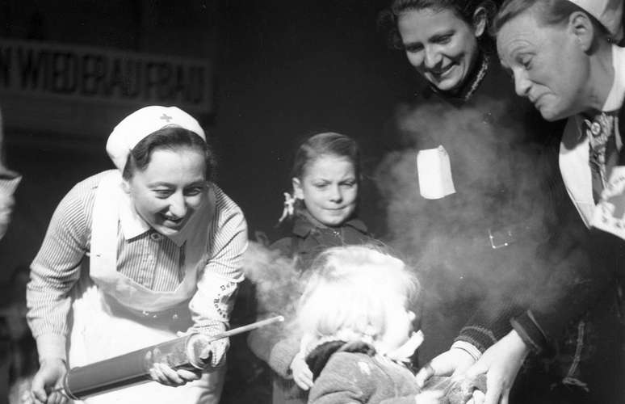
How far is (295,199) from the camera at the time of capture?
9.69ft

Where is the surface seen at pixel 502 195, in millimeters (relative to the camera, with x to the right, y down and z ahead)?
(577, -18, 2965)

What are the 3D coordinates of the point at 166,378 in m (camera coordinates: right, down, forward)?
(-0.41, 0.49, 2.73)

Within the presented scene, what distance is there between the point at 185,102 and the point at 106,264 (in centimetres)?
55

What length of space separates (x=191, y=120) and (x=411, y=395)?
0.99m

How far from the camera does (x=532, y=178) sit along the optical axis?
9.68 feet

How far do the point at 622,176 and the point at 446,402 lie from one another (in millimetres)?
847

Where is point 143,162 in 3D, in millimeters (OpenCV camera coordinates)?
(-470, -109, 2715)

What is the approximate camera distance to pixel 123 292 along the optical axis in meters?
2.80

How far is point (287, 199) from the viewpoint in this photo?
2.96 meters

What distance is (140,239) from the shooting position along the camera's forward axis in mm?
2791

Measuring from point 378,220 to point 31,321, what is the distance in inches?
42.0

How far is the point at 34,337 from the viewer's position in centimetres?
285

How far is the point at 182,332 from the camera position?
2857 mm

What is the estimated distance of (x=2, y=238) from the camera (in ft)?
9.61

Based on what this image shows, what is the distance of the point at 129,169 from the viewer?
9.02 ft

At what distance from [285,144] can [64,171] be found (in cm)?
67

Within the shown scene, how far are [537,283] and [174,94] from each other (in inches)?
48.6
